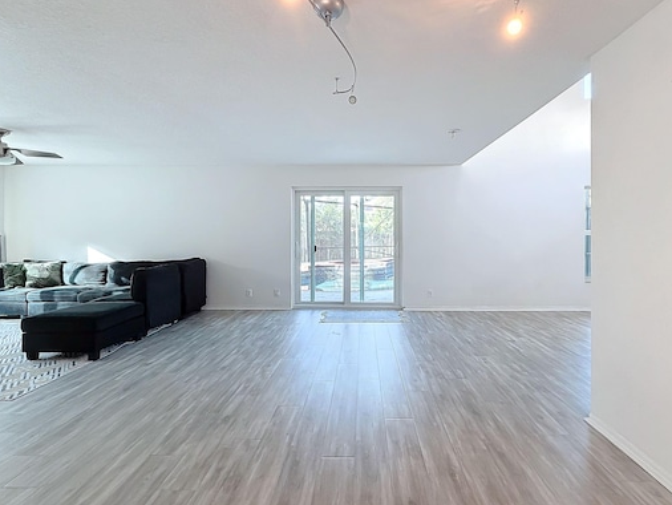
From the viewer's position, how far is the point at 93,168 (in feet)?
23.7

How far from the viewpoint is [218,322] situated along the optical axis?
6.11 m

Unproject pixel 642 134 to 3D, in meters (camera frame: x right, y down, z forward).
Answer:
(1.71, -0.66, 2.13)

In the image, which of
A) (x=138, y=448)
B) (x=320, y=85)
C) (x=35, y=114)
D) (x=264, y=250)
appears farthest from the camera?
(x=264, y=250)

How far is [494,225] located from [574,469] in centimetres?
492

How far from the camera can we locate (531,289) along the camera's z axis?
6.57 m

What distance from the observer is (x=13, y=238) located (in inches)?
295

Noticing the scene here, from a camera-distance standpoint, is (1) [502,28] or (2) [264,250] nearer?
(1) [502,28]

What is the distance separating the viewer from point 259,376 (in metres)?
3.78

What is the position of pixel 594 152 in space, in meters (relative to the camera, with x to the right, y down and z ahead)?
(1.75, -0.68, 2.60)

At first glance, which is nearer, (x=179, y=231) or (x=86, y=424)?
(x=86, y=424)

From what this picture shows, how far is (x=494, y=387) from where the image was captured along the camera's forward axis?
11.1ft

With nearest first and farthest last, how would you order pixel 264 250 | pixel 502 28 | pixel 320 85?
pixel 502 28
pixel 320 85
pixel 264 250

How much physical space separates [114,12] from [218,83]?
1.02 meters

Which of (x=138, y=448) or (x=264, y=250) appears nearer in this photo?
(x=138, y=448)

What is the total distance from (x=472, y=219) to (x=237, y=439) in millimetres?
5256

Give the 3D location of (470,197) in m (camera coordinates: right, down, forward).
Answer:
(2.28, -0.94, 6.65)

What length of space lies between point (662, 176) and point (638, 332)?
0.88m

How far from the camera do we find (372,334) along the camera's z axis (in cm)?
528

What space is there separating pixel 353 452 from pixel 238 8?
255cm

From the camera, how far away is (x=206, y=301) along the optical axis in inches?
280

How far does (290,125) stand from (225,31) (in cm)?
202

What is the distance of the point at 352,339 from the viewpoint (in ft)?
16.5
